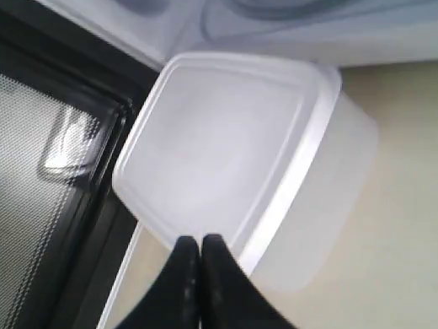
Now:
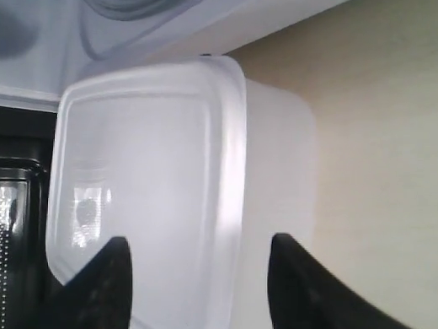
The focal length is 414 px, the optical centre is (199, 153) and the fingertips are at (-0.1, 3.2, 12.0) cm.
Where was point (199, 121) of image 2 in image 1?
[292, 104]
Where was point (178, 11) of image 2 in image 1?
[297, 24]
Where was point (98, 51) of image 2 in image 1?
[211, 35]
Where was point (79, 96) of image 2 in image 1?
[187, 63]
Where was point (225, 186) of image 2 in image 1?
[295, 160]
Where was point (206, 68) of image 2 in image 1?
[313, 71]
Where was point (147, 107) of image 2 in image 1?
[249, 86]
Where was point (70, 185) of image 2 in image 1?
[154, 127]
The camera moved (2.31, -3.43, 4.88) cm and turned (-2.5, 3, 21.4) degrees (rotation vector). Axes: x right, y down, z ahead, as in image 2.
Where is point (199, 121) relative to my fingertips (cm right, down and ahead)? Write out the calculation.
Match in image 1: (292, 104)
Lens distortion: small
With the camera's turn undone = (292, 104) rotated by (2.5, -3, -21.4) degrees = (243, 60)
Shift in y = 60 − 121 = -61 px
Pixels from centre = 60 − 153 = -93 px
Depth = (focal length × move down − pixels from centre × move ahead) ÷ shift = (414 × (-3.43) − (-93) × 4.88) ÷ (-61) = (-1420.02 − (-453.84)) ÷ (-61) = -966.18 ÷ (-61) = 15.8 cm
Right of the camera = (x − centre x) × depth ÷ focal length = (199 − 199) × 15.8 ÷ 414 = 0.0 cm
Down from the camera = (y − centre y) × depth ÷ focal length = (121 − 153) × 15.8 ÷ 414 = -1.2 cm
From the fingertips = (right, down, depth) − fingertips = (0.0, -1.2, 15.8) − (-0.1, 3.2, 12.0) = (0.1, -4.4, 3.8) cm
Is that point where the fingertips would close? no
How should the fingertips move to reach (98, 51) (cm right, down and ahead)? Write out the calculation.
Match in image 1: (211, 35)
Lens distortion: small
With the camera's turn undone = (211, 35) rotated by (2.5, -3, -21.4) degrees = (142, 23)
Shift in x = 142 − 98 = 44 px
Pixels from centre = 142 − 199 = -57 px
Depth = (focal length × move right − pixels from centre × move ahead) ÷ shift = (414 × 2.31 − (-57) × 4.88) ÷ 44 = (956.34 − (-278.16)) ÷ 44 = 1234.5 ÷ 44 = 28.1 cm
Right of the camera = (x − centre x) × depth ÷ focal length = (98 − 199) × 28.1 ÷ 414 = -6.9 cm
Down from the camera = (y − centre y) × depth ÷ focal length = (51 − 153) × 28.1 ÷ 414 = -6.9 cm
From the fingertips = (right, down, depth) − fingertips = (-6.9, -6.9, 28.1) − (-0.1, 3.2, 12.0) = (-6.8, -10.1, 16.1) cm
Is that point where the fingertips would close? no
